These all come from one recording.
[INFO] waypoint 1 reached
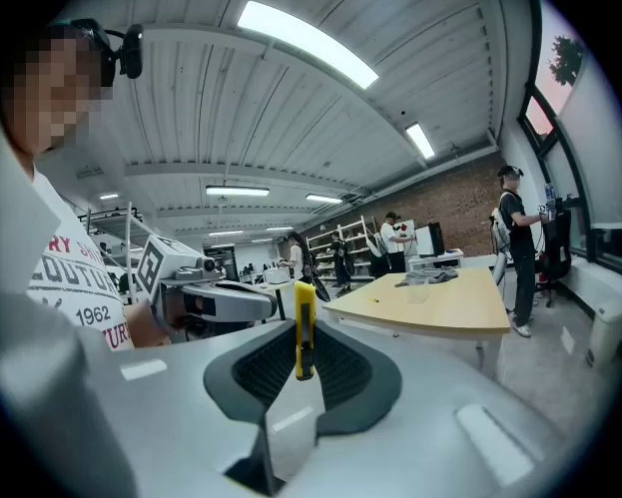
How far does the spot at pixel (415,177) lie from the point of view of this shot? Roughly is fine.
Around 3.2 meters
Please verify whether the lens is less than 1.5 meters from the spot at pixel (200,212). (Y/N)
N
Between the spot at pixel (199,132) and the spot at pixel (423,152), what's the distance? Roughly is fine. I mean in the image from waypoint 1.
Around 3.6 meters
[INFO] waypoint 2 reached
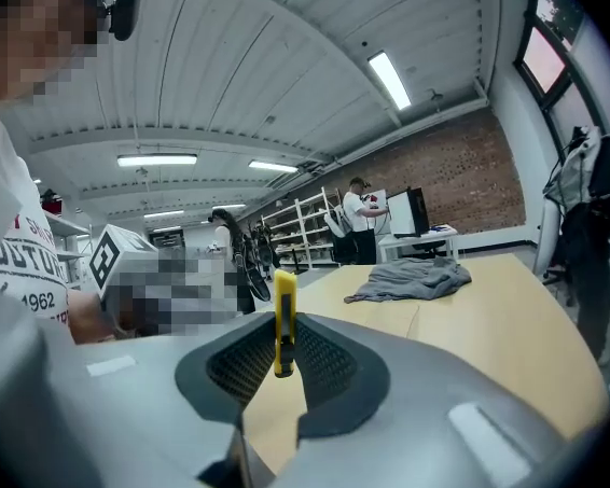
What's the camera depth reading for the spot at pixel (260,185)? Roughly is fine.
Around 4.7 meters
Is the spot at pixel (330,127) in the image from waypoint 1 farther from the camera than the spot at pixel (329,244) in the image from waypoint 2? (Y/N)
N
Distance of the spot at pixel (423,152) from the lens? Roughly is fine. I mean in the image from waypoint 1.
Around 2.1 meters
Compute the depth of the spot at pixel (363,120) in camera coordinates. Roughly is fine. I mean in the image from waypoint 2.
Around 2.6 meters
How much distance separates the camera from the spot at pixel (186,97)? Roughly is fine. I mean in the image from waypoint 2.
Around 1.2 meters
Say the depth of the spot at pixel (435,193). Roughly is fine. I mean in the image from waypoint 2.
Around 2.8 meters
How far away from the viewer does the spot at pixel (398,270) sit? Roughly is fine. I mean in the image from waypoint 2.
Around 0.7 meters
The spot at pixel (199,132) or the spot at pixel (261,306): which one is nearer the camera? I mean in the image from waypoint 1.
The spot at pixel (261,306)
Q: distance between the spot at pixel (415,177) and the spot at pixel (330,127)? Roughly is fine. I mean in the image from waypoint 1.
Around 2.7 meters
